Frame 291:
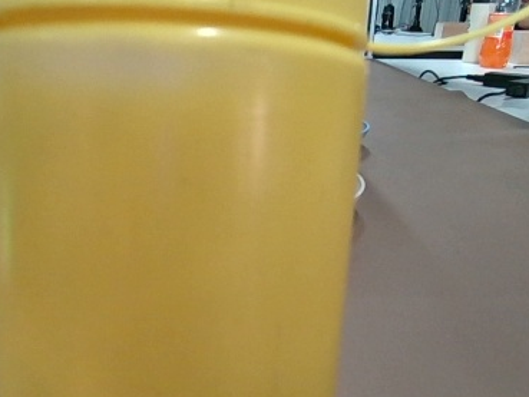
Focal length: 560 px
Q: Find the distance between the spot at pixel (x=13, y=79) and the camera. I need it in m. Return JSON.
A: {"estimate_m": 0.075}
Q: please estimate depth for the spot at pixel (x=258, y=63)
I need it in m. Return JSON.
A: {"estimate_m": 0.075}
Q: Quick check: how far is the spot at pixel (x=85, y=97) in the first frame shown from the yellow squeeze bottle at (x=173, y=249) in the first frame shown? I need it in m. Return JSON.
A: {"estimate_m": 0.023}
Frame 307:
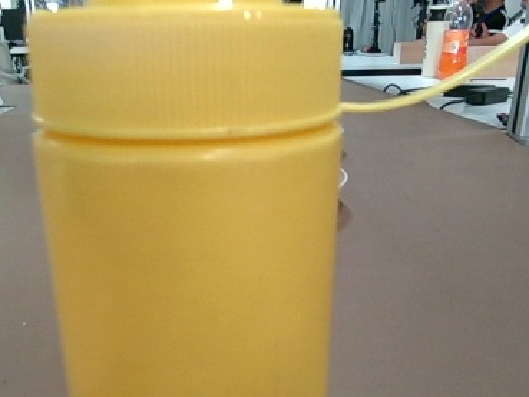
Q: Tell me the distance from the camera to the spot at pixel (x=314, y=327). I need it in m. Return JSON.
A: {"estimate_m": 0.112}
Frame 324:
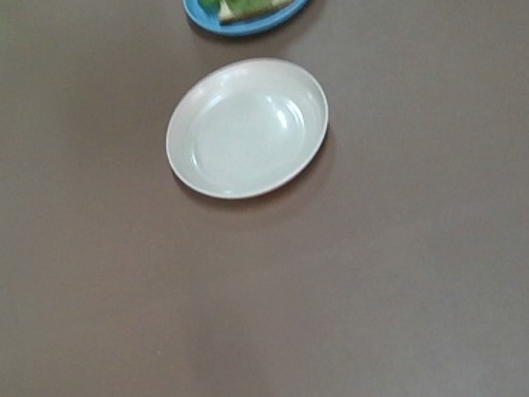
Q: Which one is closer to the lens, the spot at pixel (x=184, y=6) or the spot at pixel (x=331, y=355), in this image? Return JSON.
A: {"estimate": "spot at pixel (x=331, y=355)"}
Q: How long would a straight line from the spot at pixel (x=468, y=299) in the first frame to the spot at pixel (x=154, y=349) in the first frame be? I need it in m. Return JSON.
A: {"estimate_m": 0.325}
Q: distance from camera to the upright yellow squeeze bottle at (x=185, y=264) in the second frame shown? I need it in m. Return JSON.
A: {"estimate_m": 0.094}
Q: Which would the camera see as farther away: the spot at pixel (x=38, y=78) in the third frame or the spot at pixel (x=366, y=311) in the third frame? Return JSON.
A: {"estimate": "spot at pixel (x=38, y=78) in the third frame"}
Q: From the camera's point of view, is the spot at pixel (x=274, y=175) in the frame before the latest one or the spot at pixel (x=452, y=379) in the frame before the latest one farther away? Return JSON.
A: {"estimate": "spot at pixel (x=452, y=379) in the frame before the latest one"}
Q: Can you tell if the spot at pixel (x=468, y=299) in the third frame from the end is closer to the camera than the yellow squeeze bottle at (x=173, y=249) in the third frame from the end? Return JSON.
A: {"estimate": false}
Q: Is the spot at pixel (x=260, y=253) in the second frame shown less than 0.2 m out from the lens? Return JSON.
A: {"estimate": true}
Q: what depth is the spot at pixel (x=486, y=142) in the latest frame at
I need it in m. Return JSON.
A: {"estimate_m": 0.613}
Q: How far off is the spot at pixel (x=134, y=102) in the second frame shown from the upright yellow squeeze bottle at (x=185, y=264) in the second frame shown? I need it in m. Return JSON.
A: {"estimate_m": 0.028}
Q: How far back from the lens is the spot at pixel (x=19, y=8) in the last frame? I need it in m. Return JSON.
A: {"estimate_m": 0.973}
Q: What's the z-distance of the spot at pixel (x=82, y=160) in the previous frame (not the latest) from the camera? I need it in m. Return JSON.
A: {"estimate_m": 0.092}
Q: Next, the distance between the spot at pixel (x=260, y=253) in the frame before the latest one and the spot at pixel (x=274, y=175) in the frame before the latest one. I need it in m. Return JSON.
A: {"estimate_m": 0.014}
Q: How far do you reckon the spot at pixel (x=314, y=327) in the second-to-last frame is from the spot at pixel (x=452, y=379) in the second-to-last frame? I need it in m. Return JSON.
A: {"estimate_m": 0.186}
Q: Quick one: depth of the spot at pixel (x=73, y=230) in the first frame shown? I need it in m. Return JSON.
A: {"estimate_m": 0.074}
